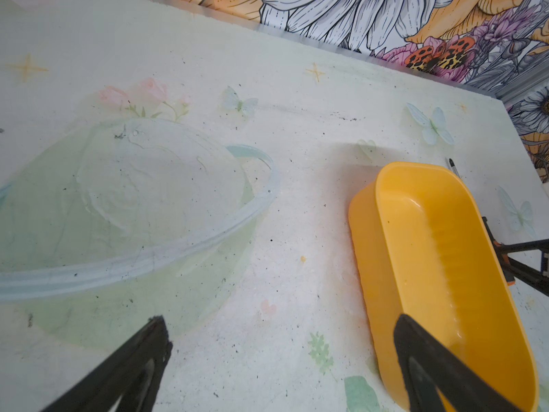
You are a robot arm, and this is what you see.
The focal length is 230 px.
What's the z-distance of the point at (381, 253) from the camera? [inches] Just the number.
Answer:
8.7
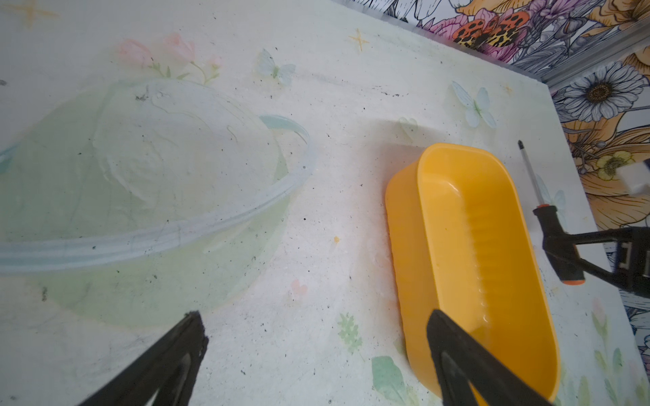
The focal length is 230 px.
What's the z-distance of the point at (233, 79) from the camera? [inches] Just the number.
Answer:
9.3
